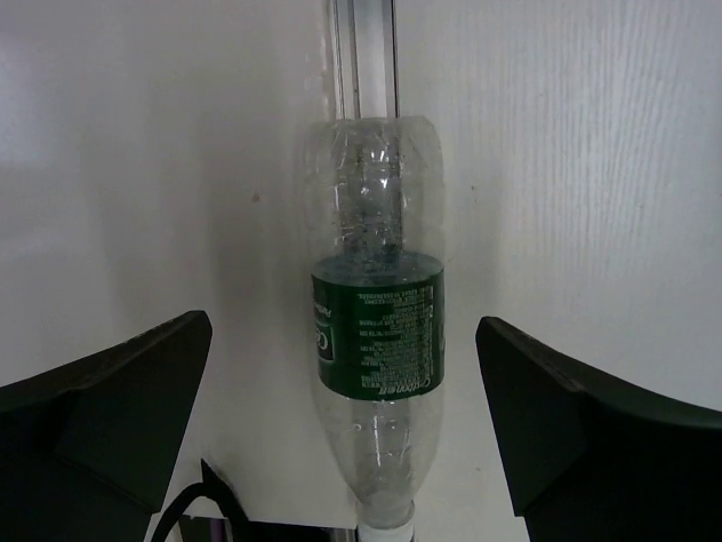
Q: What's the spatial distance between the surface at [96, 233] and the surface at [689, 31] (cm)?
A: Around 32.4 cm, point to point.
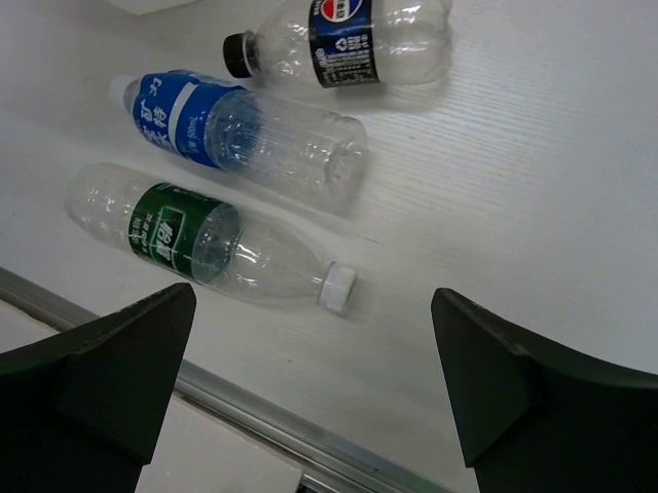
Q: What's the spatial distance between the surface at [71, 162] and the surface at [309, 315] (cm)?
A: Around 27.3 cm, point to point.
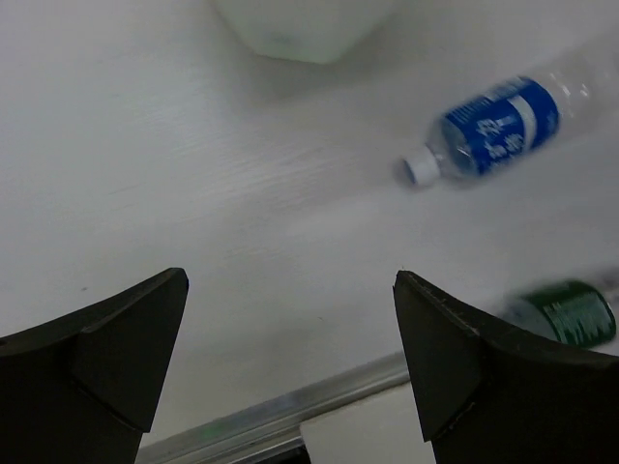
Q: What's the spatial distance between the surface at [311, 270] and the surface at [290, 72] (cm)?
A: Around 17.1 cm, point to point.
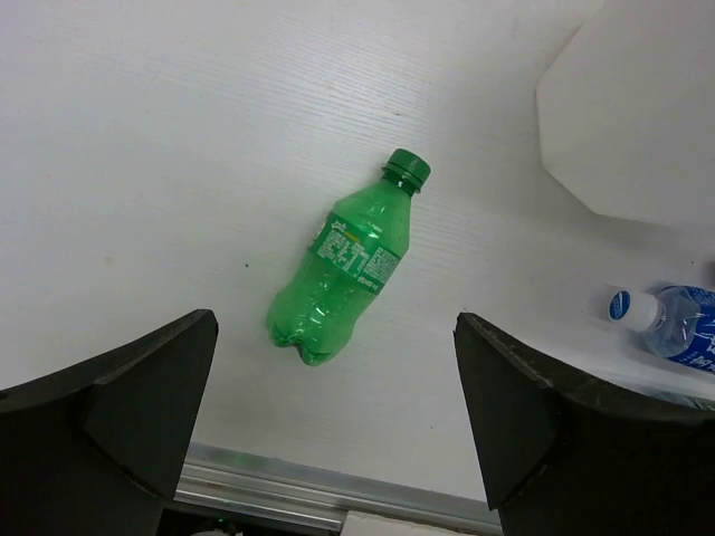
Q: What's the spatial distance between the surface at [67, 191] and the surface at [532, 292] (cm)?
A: Around 36.8 cm, point to point.
